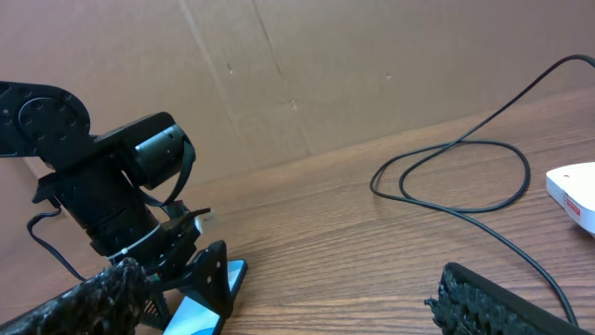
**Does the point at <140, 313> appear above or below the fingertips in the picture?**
below

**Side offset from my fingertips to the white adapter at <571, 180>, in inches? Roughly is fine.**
right 11 inches

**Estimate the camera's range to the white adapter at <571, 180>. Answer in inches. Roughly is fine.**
12 inches

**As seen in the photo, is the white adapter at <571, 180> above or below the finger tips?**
above

